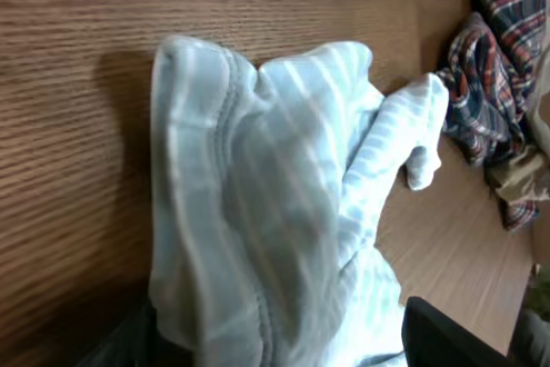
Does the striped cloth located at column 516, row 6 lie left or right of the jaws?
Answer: I'd say right.
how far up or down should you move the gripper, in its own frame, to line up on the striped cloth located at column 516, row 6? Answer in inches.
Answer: Shift 3.0 in up.
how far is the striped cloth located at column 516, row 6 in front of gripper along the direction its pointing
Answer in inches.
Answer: Roughly 12.8 in ahead of the tips.
